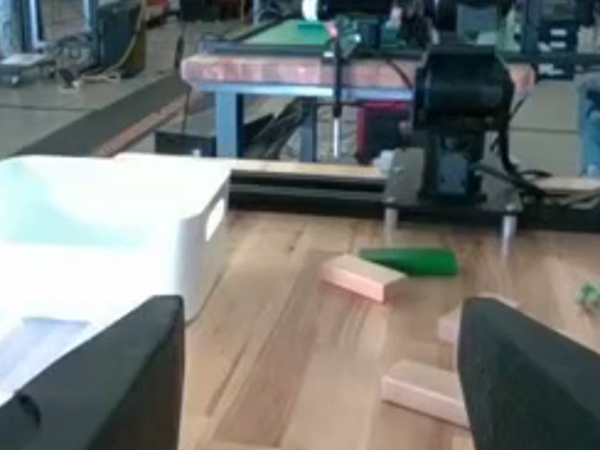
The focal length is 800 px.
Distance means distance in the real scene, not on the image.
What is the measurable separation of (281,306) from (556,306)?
20.2 cm

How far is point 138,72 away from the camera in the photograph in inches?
180.68

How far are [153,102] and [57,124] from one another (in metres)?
0.511

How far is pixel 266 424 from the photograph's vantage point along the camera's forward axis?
1.467 feet

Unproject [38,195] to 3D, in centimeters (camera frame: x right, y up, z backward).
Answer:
(-22.2, 2.5, -66.4)

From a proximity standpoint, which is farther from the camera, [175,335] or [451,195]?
[451,195]

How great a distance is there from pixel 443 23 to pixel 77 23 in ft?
14.603

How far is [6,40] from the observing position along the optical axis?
4642 mm

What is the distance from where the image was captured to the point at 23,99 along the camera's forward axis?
4.543 metres

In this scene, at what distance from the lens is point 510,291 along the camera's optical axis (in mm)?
618

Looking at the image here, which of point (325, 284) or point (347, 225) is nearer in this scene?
point (325, 284)

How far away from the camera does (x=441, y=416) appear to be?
453 mm

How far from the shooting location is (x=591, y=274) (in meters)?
0.652

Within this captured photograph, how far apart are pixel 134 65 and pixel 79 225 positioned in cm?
405.2

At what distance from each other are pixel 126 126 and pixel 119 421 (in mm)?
3767

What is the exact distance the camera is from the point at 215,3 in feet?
14.946

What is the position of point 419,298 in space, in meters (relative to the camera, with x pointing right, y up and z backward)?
(0.089, -0.055, -0.607)

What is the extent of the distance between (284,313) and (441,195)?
0.260 metres

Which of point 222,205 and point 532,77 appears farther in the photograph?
point 532,77

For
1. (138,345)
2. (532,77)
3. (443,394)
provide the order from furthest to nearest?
(532,77) → (443,394) → (138,345)

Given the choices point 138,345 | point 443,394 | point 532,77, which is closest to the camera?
point 138,345

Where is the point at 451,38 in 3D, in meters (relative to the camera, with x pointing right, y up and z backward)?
(0.128, 0.159, -0.679)

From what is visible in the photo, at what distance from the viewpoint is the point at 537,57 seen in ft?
2.400
